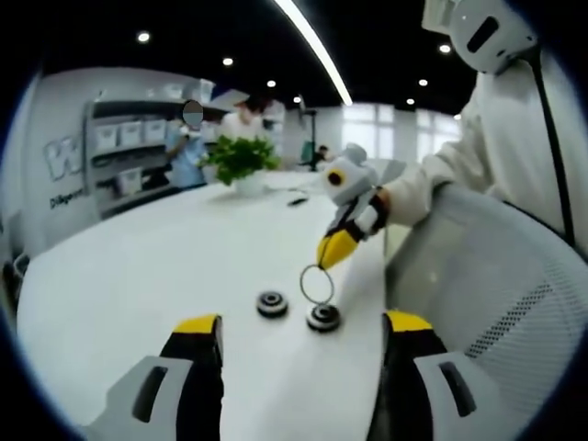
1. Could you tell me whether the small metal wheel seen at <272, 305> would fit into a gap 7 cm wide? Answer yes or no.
yes
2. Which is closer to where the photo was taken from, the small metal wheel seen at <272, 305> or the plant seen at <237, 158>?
The small metal wheel is closer to the camera.
